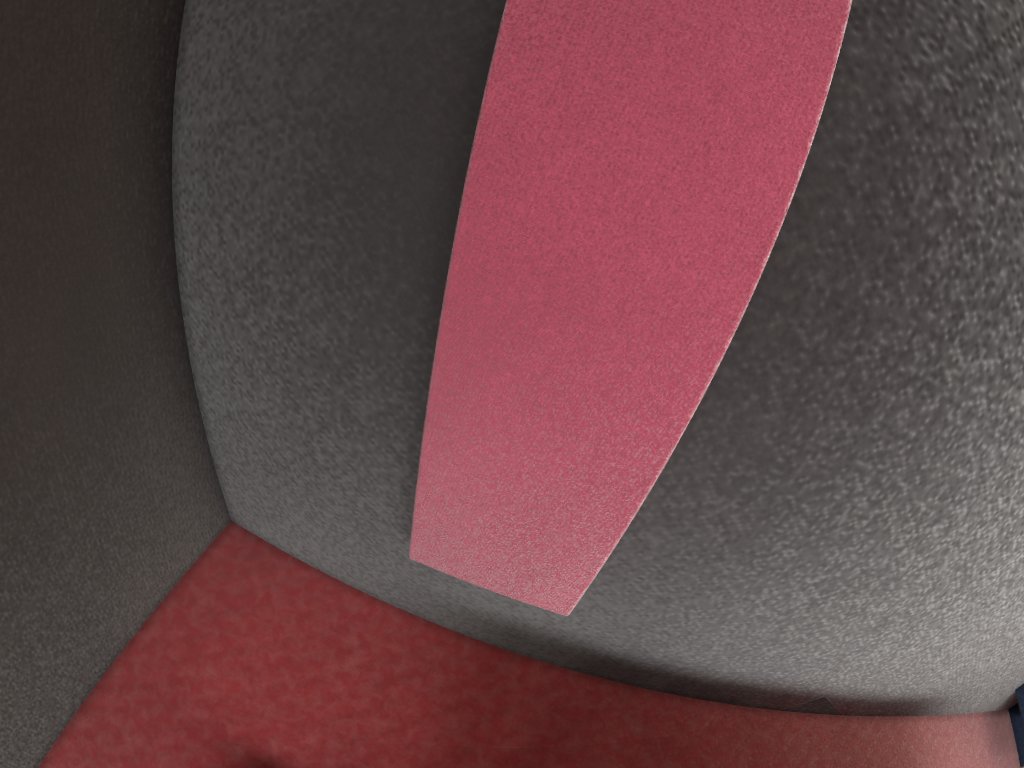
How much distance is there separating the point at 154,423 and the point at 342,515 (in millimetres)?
611

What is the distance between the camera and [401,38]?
57.7cm

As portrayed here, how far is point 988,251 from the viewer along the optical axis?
0.458 meters

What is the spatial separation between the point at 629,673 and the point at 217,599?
1.413 meters

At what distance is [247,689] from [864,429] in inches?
67.87

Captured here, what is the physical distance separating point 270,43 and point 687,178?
775 mm

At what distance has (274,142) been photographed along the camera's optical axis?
28.30 inches

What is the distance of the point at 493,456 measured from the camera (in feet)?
2.539

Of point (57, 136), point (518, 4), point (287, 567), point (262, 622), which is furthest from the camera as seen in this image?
point (287, 567)

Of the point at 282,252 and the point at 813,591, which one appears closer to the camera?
the point at 282,252

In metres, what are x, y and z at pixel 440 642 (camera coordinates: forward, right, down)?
(1.363, -0.237, 0.859)

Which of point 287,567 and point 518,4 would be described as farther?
point 287,567

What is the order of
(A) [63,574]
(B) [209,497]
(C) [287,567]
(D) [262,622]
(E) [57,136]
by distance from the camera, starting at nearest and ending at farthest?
(E) [57,136] < (A) [63,574] < (D) [262,622] < (B) [209,497] < (C) [287,567]

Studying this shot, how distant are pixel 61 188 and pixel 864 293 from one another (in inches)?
57.43

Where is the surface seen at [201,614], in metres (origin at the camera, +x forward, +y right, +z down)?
(1.172, -1.039, 0.771)

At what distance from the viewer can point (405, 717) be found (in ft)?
3.668

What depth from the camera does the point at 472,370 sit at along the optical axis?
27.48 inches

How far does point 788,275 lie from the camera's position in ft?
2.008

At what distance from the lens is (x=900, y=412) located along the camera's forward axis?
648 mm

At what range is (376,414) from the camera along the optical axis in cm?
98.3

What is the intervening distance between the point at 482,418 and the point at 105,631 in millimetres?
1381

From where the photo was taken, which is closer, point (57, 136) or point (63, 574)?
point (57, 136)

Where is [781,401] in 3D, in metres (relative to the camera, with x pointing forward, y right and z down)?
(0.715, 0.471, 0.031)
